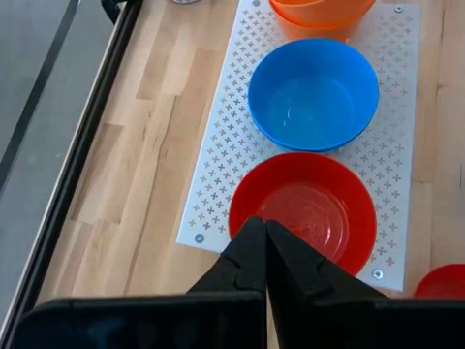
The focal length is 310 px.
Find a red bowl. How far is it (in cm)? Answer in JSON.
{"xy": [301, 190], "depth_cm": 29.2}
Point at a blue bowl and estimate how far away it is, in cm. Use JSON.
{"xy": [312, 95], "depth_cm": 33.2}
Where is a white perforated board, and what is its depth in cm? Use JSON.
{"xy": [377, 154], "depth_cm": 31.4}
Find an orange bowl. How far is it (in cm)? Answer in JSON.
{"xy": [315, 18], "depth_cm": 31.2}
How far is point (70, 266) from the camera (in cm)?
47.5
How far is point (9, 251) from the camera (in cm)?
144.6
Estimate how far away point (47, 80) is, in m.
1.74
